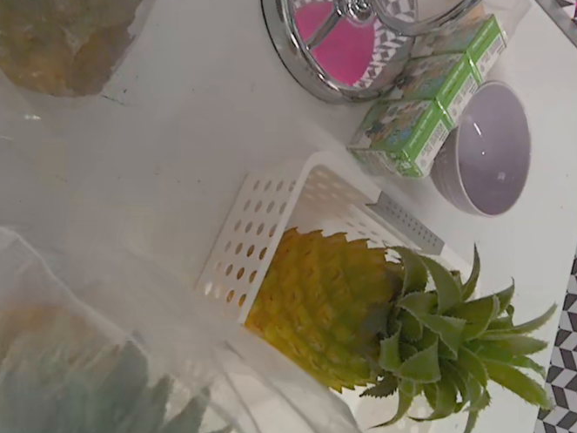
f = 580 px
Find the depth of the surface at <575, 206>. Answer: Its depth is about 30.4 in.
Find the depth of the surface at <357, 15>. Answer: Its depth is about 18.4 in.
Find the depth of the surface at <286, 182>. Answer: Its depth is about 15.0 in.
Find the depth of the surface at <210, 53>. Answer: Its depth is about 16.7 in.
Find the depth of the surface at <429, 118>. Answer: Its depth is about 17.8 in.
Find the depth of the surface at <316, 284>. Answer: Its depth is about 14.2 in.
